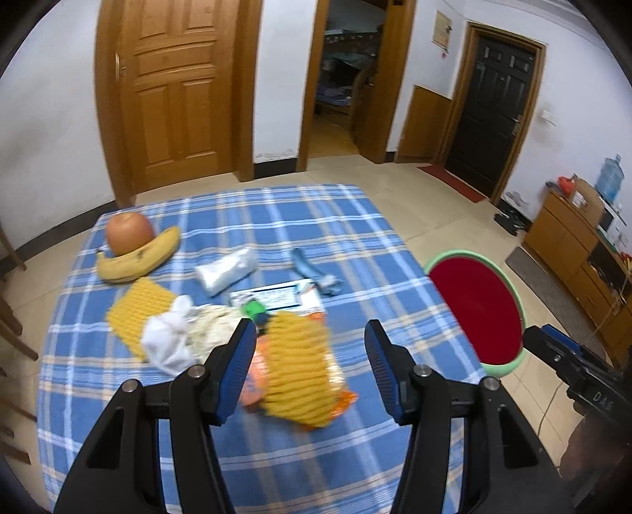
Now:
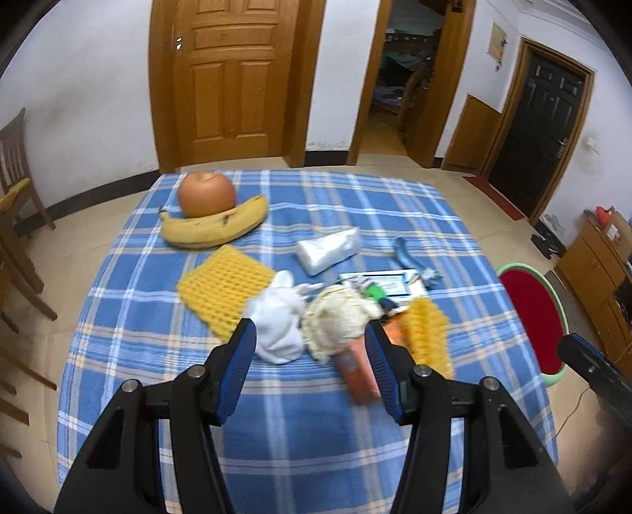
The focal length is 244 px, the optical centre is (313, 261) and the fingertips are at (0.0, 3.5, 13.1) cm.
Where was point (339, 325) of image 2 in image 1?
[206, 342]
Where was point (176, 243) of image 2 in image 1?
[108, 279]
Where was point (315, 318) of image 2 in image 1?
[198, 336]
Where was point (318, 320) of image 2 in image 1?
[200, 338]
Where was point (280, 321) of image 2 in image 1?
[162, 341]
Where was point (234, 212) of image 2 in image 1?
[147, 247]
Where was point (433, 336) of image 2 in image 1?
[290, 350]
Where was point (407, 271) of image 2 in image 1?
[302, 281]
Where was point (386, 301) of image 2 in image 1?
[262, 316]
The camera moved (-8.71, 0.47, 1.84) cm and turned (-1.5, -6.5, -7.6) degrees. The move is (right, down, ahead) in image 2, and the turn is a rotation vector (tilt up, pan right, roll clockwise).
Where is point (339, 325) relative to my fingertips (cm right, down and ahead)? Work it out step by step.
Match in image 1: (206, 342)
Lens distortion: too large to triangulate
Depth by eye ~ 16.4 cm
Right of the camera ~ 1.8 cm
Down from the camera ~ 4.5 cm
From the fingertips = (right, down, depth) - fingertips = (1.8, 4.5, 16.4) - (0.0, 3.5, 13.1) = (1.8, 1.0, 3.3) cm
Would the fingertips close on that exact spot? no
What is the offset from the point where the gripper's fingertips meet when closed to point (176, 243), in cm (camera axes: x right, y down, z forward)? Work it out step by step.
Match in image 1: (108, 279)
Lens distortion: too large to triangulate
Depth by eye ~ 24.7 cm
Right of the camera ~ -15.7 cm
Down from the camera ~ -2.1 cm
From the fingertips = (right, down, depth) - fingertips = (-15.7, -2.1, 24.7) - (0.0, 3.5, 13.1) = (-15.7, -5.6, 11.6) cm
Would the fingertips close on that exact spot? no
